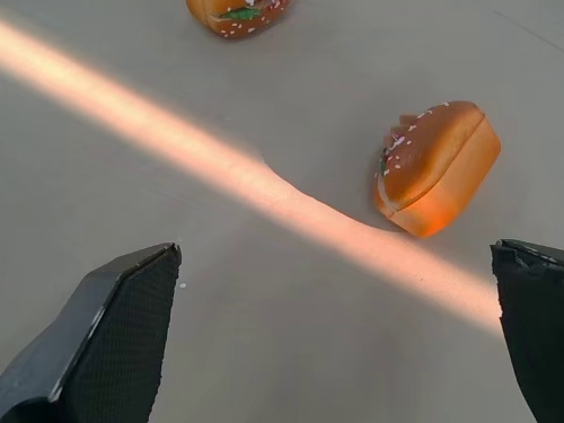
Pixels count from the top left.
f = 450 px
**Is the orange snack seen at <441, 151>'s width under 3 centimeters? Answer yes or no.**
no

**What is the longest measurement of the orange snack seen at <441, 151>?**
7.2 centimeters

